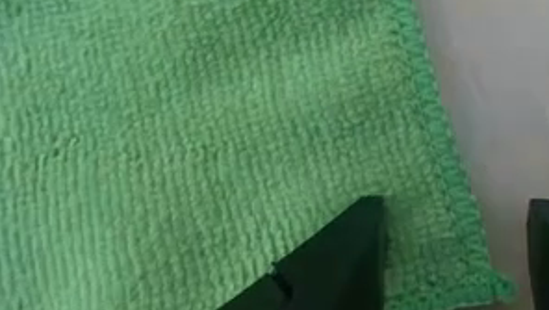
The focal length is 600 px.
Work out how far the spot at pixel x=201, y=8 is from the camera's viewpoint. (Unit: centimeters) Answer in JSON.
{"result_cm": 12}
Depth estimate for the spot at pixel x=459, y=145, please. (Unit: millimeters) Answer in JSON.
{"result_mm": 110}
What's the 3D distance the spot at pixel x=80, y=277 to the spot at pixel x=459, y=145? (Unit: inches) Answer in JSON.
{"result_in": 3}
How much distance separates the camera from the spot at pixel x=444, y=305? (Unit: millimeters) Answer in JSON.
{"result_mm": 105}
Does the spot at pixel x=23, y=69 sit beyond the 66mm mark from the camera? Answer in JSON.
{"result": true}
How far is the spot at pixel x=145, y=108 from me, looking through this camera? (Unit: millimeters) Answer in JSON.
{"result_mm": 123}
